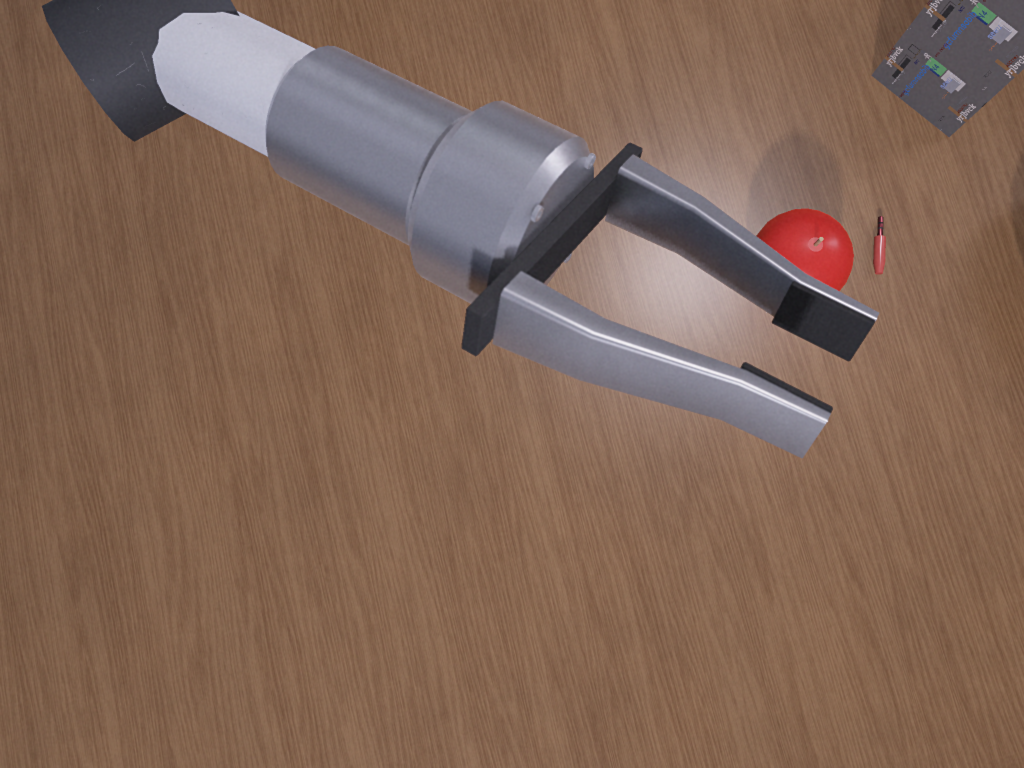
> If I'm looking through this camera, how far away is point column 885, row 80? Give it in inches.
23.2 inches
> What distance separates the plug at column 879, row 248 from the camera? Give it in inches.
22.4 inches
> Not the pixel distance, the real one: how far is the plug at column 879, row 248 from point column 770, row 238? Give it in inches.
3.6 inches
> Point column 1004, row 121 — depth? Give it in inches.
23.2 inches
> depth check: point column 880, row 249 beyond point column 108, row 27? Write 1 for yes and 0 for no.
1
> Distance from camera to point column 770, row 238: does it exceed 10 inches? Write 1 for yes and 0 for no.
1
